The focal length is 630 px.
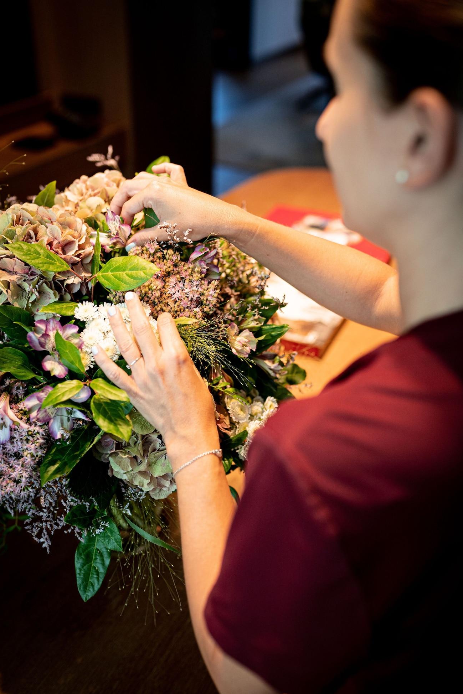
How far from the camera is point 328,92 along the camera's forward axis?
21.4 ft

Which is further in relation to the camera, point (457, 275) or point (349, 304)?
point (349, 304)

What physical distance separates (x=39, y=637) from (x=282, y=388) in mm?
511

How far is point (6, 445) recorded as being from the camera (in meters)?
0.79

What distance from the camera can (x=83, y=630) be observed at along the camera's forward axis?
909 mm

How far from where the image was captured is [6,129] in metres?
3.25

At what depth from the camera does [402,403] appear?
52 cm

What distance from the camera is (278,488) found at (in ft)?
1.70

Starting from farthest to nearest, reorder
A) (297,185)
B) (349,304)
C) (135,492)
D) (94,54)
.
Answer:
(94,54)
(297,185)
(349,304)
(135,492)

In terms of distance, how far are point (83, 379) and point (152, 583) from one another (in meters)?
0.30

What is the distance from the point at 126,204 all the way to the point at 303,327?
25.9 inches

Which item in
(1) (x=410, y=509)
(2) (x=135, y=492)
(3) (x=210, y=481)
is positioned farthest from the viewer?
(2) (x=135, y=492)

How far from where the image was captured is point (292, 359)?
3.47ft

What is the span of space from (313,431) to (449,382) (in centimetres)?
12

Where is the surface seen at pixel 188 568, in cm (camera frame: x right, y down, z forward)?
(-5, 23, 66)

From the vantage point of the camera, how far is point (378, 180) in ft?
1.80

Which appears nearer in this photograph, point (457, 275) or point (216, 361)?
point (457, 275)

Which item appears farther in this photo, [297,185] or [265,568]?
[297,185]

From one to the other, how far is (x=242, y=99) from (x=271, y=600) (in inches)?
276

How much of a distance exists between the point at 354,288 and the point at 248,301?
0.19 meters

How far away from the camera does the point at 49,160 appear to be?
3.02 metres

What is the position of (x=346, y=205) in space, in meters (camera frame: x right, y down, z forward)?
(0.11, -0.13, 0.60)

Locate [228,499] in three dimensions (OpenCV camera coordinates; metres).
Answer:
(0.00, 0.17, 0.70)
